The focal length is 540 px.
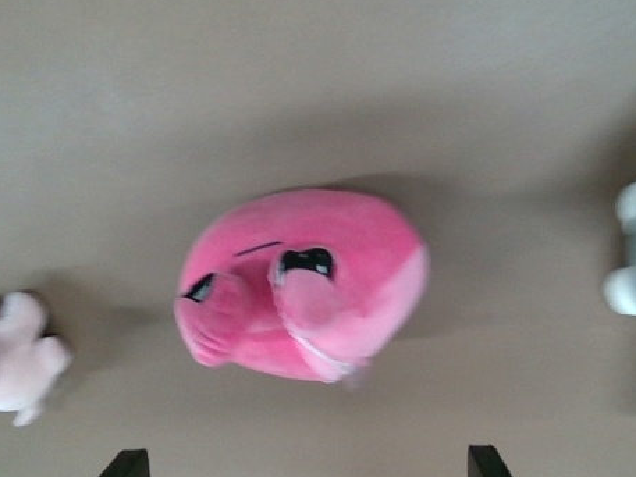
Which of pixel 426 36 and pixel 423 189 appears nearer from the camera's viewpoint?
pixel 426 36

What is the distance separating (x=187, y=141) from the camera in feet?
1.59

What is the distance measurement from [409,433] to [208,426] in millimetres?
218

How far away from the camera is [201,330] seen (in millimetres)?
312

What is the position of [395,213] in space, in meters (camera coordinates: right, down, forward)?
(0.060, -0.019, 0.413)

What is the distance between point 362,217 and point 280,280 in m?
0.10

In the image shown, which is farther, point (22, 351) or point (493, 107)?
point (22, 351)

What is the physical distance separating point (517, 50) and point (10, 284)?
21.41 inches

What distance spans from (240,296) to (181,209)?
0.21 meters

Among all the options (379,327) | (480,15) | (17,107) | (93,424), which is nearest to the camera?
(379,327)

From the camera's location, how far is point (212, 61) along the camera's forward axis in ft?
1.50

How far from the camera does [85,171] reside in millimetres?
519

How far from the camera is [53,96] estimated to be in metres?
0.50

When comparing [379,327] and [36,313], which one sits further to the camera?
[36,313]

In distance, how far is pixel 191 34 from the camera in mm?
455

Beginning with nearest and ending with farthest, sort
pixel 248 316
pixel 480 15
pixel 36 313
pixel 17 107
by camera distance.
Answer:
1. pixel 248 316
2. pixel 480 15
3. pixel 17 107
4. pixel 36 313

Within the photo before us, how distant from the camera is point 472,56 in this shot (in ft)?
1.33

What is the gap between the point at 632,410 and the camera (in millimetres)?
458

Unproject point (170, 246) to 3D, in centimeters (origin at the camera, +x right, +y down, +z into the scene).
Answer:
(-14.0, 0.8, 52.2)

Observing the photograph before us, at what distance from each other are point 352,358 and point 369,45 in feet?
0.79

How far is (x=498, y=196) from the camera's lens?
43.3cm

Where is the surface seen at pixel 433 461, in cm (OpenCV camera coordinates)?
(11.6, 22.3, 52.4)

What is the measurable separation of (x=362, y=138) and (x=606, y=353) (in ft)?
0.92
